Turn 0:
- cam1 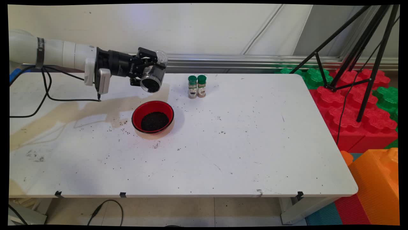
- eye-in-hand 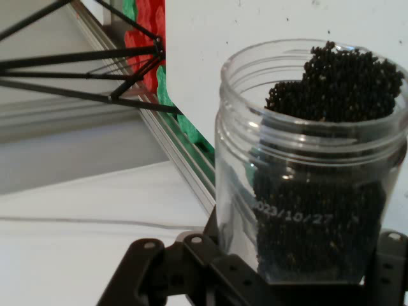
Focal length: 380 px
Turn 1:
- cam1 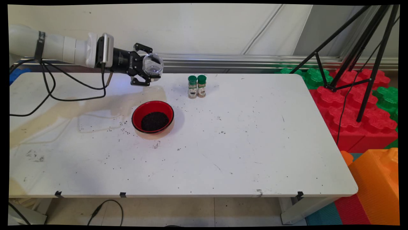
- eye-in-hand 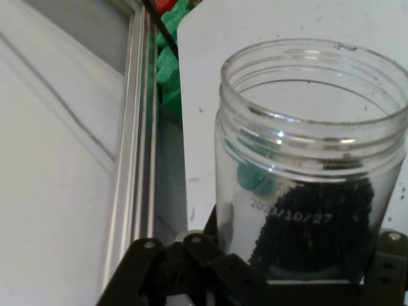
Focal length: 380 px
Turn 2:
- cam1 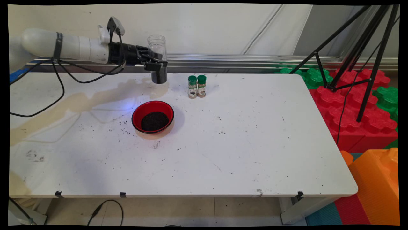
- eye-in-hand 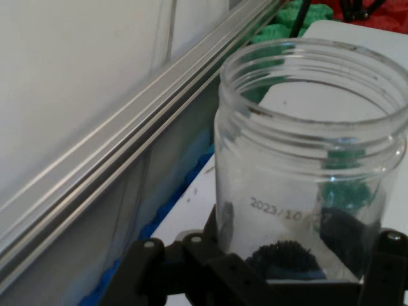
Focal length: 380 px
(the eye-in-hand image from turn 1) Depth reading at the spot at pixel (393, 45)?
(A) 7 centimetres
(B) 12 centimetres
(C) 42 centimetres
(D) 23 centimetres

C

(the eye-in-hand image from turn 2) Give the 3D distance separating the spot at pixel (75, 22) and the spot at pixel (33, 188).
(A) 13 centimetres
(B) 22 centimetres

B

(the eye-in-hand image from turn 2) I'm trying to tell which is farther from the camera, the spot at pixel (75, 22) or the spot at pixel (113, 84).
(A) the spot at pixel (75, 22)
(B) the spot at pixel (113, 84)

B

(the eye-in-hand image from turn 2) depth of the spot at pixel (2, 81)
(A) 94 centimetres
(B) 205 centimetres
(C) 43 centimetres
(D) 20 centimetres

C

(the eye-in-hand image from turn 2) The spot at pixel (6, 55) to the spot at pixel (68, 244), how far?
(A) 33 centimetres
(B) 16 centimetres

A

